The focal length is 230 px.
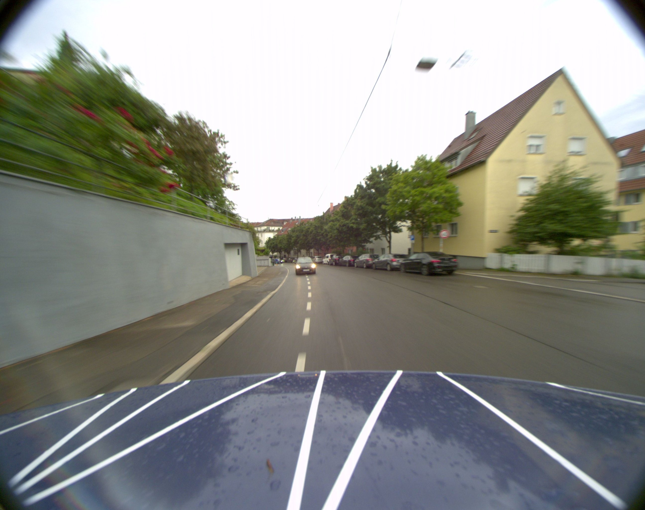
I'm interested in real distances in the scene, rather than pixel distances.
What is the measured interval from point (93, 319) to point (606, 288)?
1623 centimetres

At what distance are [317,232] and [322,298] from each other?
39184mm

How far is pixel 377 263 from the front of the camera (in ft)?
66.2

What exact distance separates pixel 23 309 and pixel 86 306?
874 mm

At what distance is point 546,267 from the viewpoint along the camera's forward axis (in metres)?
12.7

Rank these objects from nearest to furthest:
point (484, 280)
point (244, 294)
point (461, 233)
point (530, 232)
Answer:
point (244, 294), point (484, 280), point (530, 232), point (461, 233)

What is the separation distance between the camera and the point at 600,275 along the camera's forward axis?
42.8 feet

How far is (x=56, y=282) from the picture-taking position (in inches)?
148

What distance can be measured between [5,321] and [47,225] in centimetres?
154

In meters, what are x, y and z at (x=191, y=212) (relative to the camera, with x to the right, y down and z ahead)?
(-5.03, -1.71, 8.66)

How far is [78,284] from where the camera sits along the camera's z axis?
4115 mm

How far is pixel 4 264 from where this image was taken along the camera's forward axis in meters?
3.19

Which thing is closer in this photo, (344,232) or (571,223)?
(571,223)

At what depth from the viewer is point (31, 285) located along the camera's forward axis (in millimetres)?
3459

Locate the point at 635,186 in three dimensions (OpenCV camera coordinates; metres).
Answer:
(29.38, -6.70, 21.33)

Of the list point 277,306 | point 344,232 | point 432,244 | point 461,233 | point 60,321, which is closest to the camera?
point 60,321

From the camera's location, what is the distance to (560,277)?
1244 centimetres

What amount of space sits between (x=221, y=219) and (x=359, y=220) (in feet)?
49.8

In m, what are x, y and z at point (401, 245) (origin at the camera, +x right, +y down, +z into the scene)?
(10.94, -1.62, 31.72)

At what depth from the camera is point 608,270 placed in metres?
13.0

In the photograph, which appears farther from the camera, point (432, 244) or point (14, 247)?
point (432, 244)

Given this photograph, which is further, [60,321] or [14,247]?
[60,321]

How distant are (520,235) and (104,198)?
20.0 metres
